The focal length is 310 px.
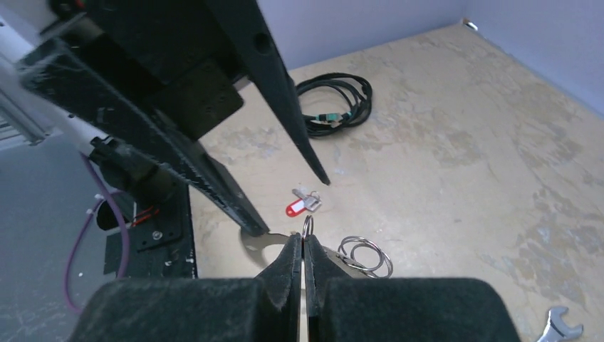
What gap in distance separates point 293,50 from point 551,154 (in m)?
0.542

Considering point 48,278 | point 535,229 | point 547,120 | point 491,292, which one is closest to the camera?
point 491,292

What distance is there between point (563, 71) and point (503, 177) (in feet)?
1.005

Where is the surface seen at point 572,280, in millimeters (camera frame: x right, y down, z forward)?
(322, 128, 371)

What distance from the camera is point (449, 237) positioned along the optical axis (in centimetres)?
42.2

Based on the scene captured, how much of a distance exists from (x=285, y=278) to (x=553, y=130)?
618 millimetres

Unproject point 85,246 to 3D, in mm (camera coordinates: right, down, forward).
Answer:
(-342, 109, 470)

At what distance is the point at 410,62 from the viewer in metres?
0.687

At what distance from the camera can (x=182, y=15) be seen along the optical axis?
0.433 feet

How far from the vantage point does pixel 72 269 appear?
1.467 ft

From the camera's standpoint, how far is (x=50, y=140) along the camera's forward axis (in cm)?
64.1

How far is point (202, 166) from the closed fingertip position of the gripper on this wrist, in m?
0.060

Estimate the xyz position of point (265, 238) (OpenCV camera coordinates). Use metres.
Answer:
(-0.062, 0.093, 0.454)

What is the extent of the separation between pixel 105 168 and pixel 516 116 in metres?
0.666

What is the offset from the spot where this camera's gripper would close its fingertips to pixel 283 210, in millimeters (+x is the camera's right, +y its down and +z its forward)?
(-35, 28, 331)

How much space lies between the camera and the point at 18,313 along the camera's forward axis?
416 millimetres

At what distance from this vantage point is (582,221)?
1.362 feet

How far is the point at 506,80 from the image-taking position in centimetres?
61.3

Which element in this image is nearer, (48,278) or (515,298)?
(515,298)

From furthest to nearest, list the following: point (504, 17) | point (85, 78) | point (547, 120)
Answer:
1. point (504, 17)
2. point (547, 120)
3. point (85, 78)

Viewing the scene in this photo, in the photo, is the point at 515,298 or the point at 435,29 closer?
the point at 515,298

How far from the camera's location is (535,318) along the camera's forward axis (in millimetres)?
350

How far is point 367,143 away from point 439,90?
8.15 inches

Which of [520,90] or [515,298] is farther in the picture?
[520,90]

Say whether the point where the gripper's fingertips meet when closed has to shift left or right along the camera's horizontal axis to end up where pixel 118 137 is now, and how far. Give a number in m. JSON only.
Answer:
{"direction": "left", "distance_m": 0.083}

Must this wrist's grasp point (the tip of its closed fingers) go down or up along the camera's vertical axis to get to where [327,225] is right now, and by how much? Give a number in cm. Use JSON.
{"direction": "down", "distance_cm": 4.8}

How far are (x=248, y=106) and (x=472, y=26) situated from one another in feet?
1.959
